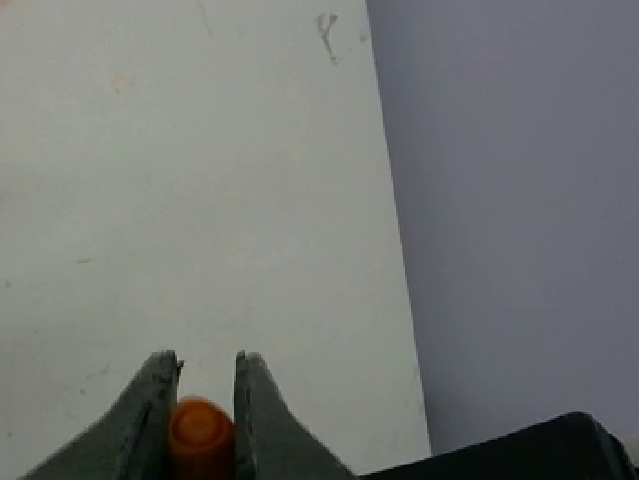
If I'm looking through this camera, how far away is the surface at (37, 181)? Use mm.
Roughly 340 millimetres.
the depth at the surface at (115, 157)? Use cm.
Roughly 38.8 centimetres.
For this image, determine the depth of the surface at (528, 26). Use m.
Roughly 0.686 metres.
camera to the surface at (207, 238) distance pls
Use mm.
Roughly 446 millimetres.
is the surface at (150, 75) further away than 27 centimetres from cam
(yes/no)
Yes.
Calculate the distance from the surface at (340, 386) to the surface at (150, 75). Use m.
Roughly 0.281 metres.
